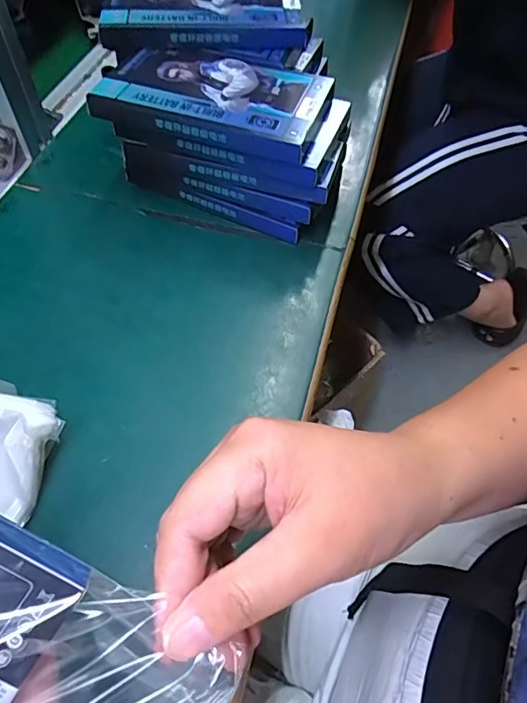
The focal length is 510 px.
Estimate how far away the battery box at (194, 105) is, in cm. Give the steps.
Edge pixels: (101, 80), (321, 122)
Real size ≈ 17.2 cm
Size in the image = √((321 - 101)² + (122 - 80)²) = 224 px
Distance from the camera = focal length × real size / size in the image = 510 × 17.2 / 224 = 39.2 cm
